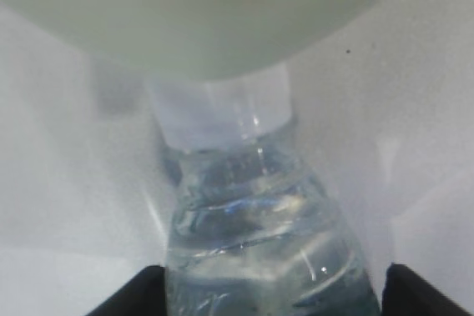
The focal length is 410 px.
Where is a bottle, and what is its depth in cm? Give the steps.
Position in the image: (256, 238)
Opposite edges: (168, 251), (350, 230)
Size in pixels = sqrt((350 - 168)**2 + (251 - 230)**2) = 183 px
Actual size ~ 6.3 cm
Depth = focal length * actual size / size in pixels = 410 * 6.3 / 183 = 14.1 cm
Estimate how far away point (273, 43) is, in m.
0.12
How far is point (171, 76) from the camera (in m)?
0.12
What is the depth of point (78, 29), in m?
0.11
